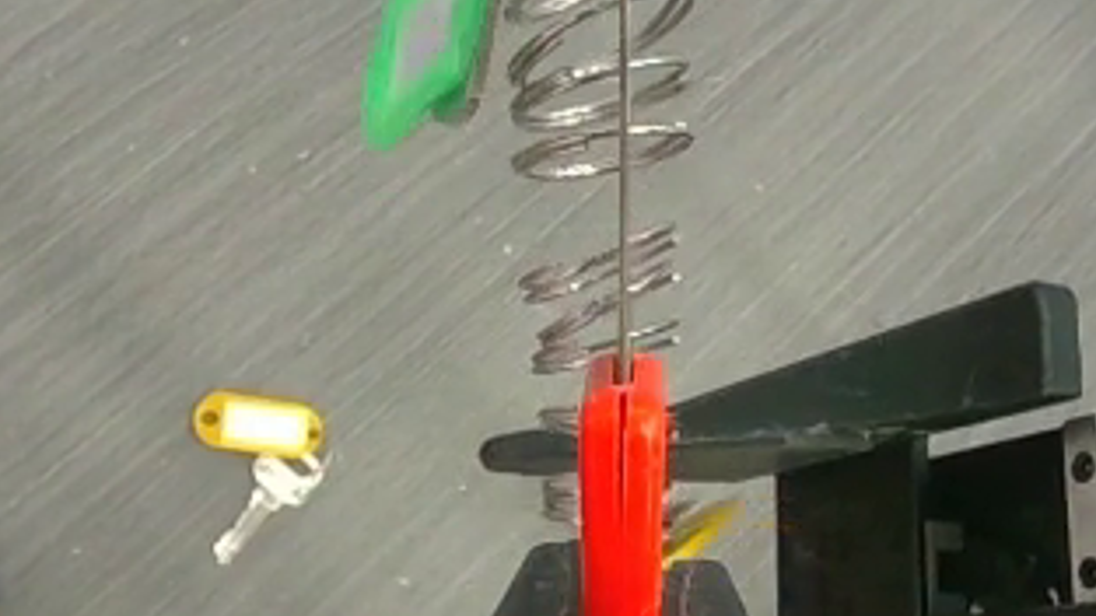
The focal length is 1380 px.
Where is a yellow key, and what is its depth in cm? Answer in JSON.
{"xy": [250, 425], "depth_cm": 52.5}
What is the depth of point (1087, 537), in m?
0.252
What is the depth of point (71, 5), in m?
0.530
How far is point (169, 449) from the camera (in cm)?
51.9
